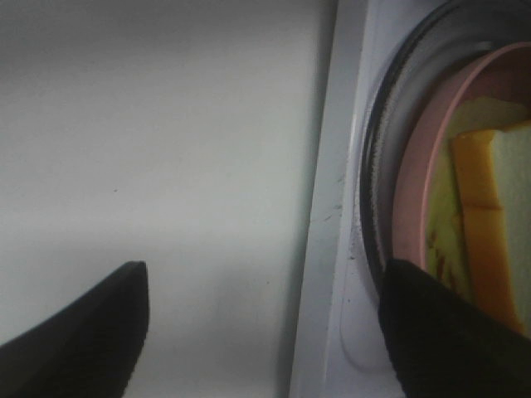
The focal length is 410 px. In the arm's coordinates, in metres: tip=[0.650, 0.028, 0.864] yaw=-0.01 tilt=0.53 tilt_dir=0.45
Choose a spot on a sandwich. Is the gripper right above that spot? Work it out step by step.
Sandwich: pixel (485, 208)
Going straight down, the gripper lands at: (157, 213)
Error right in the image ≈ 0.143 m
Error up in the image ≈ 0.008 m
Image right, in the arm's axes = (cos(yaw), sin(yaw)) = (cos(-0.01), sin(-0.01)) = (1.000, -0.010)
Image up, in the arm's axes = (-sin(yaw), cos(yaw)) = (0.010, 1.000)
Move = error right * image right + error up * image up = 0.143 * (1.000, -0.010) + 0.008 * (0.010, 1.000) = (0.143, 0.007) m
Goal = tip + move = (0.650, 0.028) + (0.143, 0.007) = (0.793, 0.035) m
Length of the move = sqrt(0.143^2 + 0.007^2) = 0.143 m
Lined up (within 0.02 m)? 0.143 >= 0.02, so no
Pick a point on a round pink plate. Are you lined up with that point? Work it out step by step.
Round pink plate: pixel (422, 174)
Going straight down, the gripper lands at: (157, 213)
Error right in the image ≈ 0.112 m
Error up in the image ≈ 0.025 m
Image right, in the arm's axes = (cos(yaw), sin(yaw)) = (cos(-0.01), sin(-0.01)) = (1.000, -0.010)
Image up, in the arm's axes = (-sin(yaw), cos(yaw)) = (0.010, 1.000)
Move = error right * image right + error up * image up = 0.112 * (1.000, -0.010) + 0.025 * (0.010, 1.000) = (0.112, 0.024) m
Goal = tip + move = (0.650, 0.028) + (0.112, 0.024) = (0.762, 0.052) m
Length of the move = sqrt(0.112^2 + 0.024^2) = 0.115 m
Lined up (within 0.02 m)? 0.115 >= 0.02, so no
